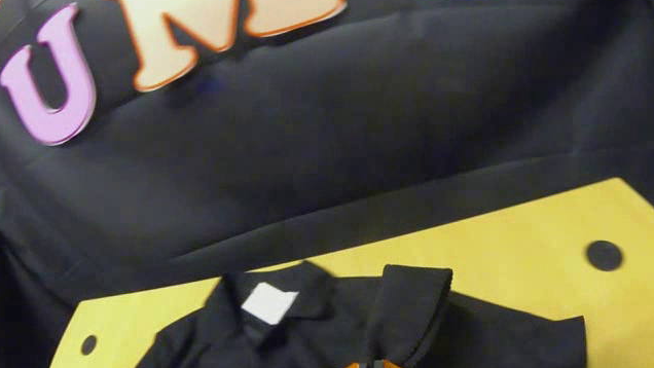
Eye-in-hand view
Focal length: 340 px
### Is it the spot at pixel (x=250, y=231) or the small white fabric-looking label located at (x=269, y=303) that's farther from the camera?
the spot at pixel (x=250, y=231)

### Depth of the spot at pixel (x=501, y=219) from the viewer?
about 42.8 centimetres

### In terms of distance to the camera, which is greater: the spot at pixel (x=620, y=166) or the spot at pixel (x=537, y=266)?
the spot at pixel (x=620, y=166)

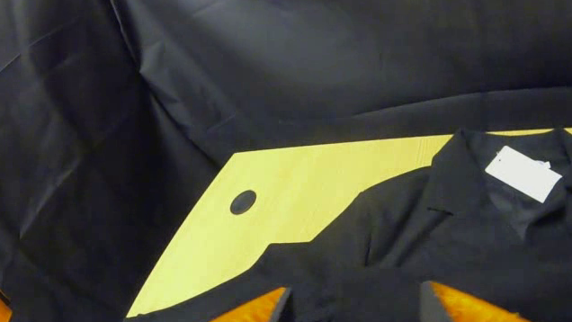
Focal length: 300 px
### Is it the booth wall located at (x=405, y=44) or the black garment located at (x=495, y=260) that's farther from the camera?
the booth wall

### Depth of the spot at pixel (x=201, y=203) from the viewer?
about 59.6 centimetres

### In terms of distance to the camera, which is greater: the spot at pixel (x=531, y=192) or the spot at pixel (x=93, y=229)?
the spot at pixel (x=93, y=229)

